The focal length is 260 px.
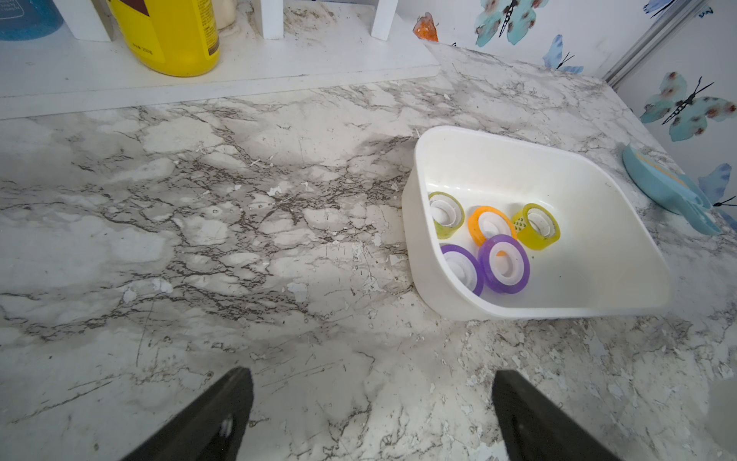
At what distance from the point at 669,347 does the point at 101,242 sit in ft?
1.74

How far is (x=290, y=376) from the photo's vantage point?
172 mm

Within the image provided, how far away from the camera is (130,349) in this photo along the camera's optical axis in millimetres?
155

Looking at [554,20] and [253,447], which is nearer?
[253,447]

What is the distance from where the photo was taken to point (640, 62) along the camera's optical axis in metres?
0.58

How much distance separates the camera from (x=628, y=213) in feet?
0.84

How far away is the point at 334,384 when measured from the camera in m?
0.18

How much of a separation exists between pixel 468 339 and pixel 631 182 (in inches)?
16.50

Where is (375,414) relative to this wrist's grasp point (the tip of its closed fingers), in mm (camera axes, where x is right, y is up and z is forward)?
(3, -64, 81)

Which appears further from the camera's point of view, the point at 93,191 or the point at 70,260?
the point at 93,191

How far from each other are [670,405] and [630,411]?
56 mm

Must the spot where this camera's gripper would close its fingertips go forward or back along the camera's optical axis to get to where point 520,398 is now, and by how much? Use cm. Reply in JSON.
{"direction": "back", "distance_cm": 1.8}

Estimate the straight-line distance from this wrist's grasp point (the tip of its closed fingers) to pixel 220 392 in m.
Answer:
0.05

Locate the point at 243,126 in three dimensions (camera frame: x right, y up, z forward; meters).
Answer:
(-0.126, 0.099, 0.252)

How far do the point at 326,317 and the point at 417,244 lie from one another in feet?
0.28

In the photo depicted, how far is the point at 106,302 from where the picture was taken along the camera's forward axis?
16.2 cm

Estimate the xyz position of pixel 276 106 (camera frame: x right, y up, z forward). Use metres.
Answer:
(-0.102, 0.128, 0.276)

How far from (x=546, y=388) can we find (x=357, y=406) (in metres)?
0.16

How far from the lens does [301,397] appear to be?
169 millimetres

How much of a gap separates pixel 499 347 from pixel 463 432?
73mm

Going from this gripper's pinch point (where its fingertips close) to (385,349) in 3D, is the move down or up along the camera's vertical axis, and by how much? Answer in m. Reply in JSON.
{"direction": "down", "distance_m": 0.031}

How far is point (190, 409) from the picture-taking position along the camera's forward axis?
0.07 m

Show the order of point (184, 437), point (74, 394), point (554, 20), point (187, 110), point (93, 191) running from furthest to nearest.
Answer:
point (554, 20)
point (187, 110)
point (93, 191)
point (74, 394)
point (184, 437)

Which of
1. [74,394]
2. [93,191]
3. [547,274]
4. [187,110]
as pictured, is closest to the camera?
[74,394]

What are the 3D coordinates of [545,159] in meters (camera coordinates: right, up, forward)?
(0.179, 0.073, 0.267)

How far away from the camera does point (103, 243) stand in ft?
0.57

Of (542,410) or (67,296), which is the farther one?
(67,296)
